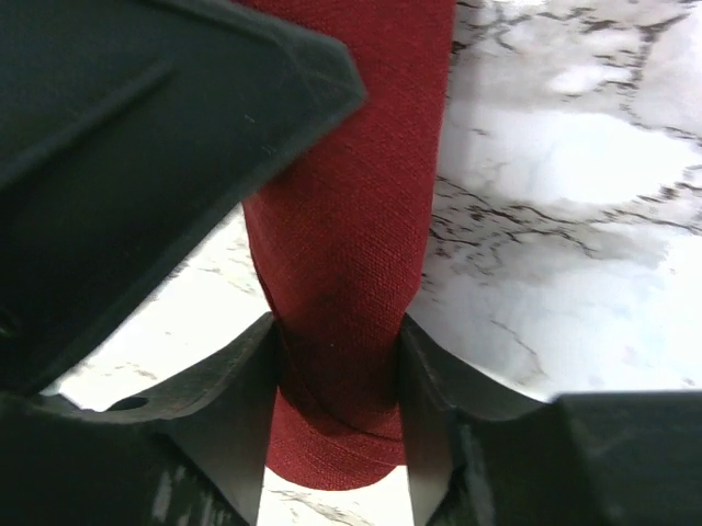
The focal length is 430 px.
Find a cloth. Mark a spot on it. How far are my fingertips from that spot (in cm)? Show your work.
Where the fingertips would meet: at (336, 322), depth ≈ 14.9 cm
Cloth: at (337, 229), depth ≈ 10.6 cm
Ahead = object depth - fingertip depth = 10.6 - 14.9 = -4.3 cm
Right of the fingertips ≈ 0.2 cm
Down from the fingertips ≈ -2.8 cm
Distance = √(ahead² + right² + down²) = √((-4.3)² + 0.2² + (-2.8)²) = 5.1 cm
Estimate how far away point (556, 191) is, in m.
0.110
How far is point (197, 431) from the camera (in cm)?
6.9
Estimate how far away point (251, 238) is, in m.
0.121
